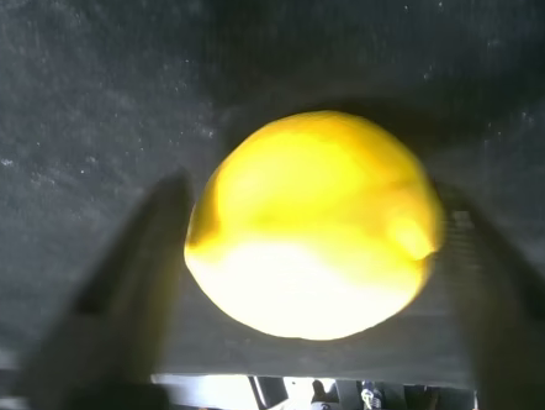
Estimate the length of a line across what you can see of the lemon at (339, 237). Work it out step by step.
True size ≈ 6.3 cm
Edge pixels: (210, 179), (426, 277)
Apparent size = sqrt((426 - 210)^2 + (277 - 179)^2) = 237 px
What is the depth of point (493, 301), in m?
0.08
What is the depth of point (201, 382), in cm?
44.3
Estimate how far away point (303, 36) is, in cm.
10.0
